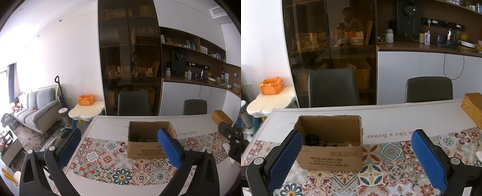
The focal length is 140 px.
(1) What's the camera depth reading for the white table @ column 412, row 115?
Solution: 0.740 meters.
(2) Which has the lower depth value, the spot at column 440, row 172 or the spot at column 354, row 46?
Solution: The spot at column 440, row 172.
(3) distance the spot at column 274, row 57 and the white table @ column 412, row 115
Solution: 1.695 meters.
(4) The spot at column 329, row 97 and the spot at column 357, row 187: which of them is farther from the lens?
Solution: The spot at column 329, row 97.
